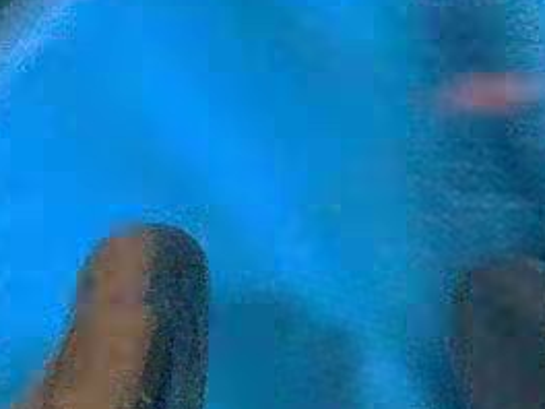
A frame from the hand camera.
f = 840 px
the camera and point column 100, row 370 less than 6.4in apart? yep
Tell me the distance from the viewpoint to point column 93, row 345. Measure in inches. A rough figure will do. about 3in
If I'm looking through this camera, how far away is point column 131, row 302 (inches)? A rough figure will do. about 3in
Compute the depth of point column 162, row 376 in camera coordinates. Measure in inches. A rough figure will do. about 3in
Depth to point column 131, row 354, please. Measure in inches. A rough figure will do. about 3in
